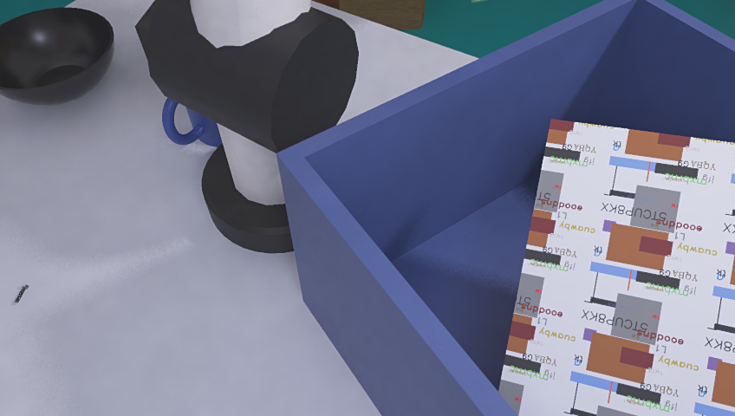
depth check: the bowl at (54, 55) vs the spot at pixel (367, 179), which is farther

the bowl at (54, 55)

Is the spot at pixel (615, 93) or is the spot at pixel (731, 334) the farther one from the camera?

the spot at pixel (615, 93)

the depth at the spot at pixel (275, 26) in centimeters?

~32.8 centimeters

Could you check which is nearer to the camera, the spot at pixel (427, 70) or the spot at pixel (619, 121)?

the spot at pixel (619, 121)

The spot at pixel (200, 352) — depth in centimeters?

~41.0 centimeters

